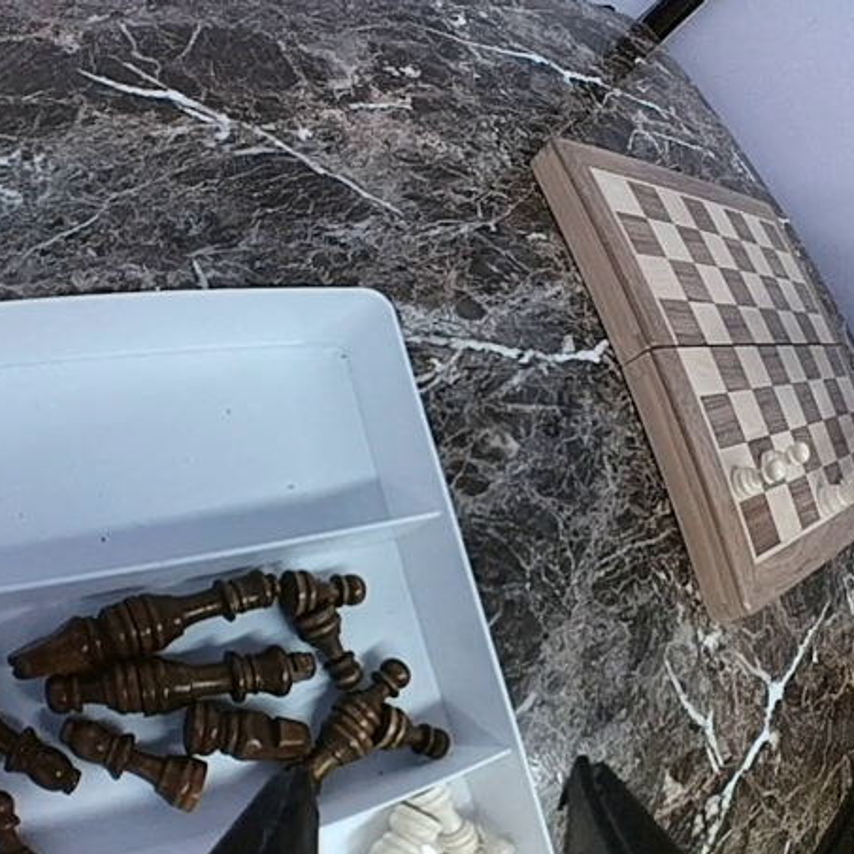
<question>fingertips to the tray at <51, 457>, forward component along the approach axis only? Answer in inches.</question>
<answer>Approx. 4.0 inches.</answer>
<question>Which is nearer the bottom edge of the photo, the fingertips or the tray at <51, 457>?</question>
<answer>The fingertips.</answer>
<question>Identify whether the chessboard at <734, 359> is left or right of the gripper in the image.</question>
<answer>Right.</answer>
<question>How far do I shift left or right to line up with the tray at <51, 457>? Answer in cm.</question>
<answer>Left by 12.1 centimeters.</answer>
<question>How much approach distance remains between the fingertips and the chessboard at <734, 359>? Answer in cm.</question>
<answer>Approx. 28.5 centimeters.</answer>
